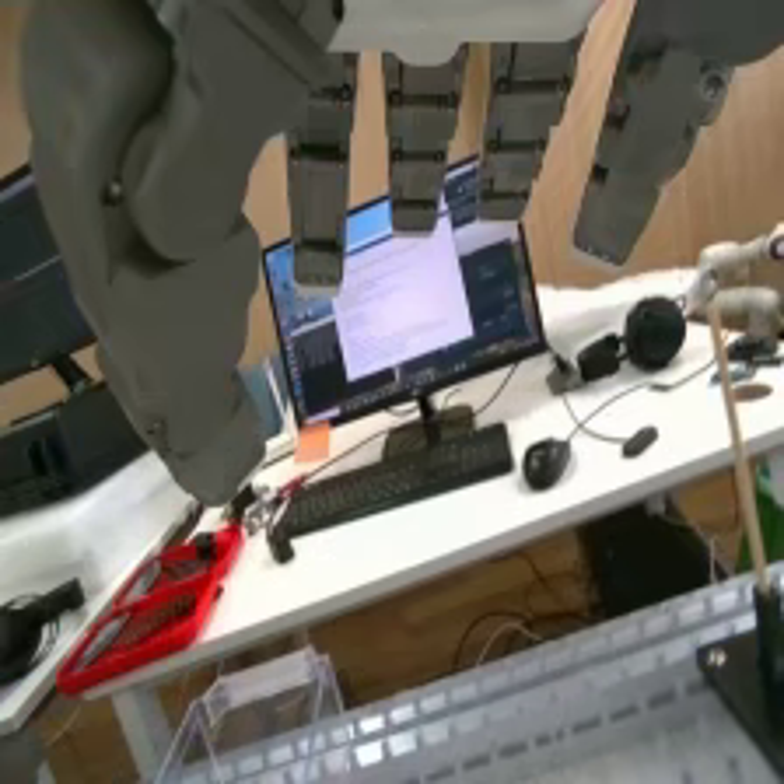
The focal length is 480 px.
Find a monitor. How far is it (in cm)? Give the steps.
Pixel: (411, 316)
Opposite edges: (282, 342), (524, 249)
Size in the image = sqrt((524 - 282)^2 + (342 - 249)^2) = 259 px
Physical size ≈ 52.6 cm
Depth = focal length * physical size / size in the image = 480 * 52.6 / 259 = 97.5 cm
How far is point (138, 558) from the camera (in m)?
1.038
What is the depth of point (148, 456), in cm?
115.7
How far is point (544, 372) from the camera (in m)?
1.126
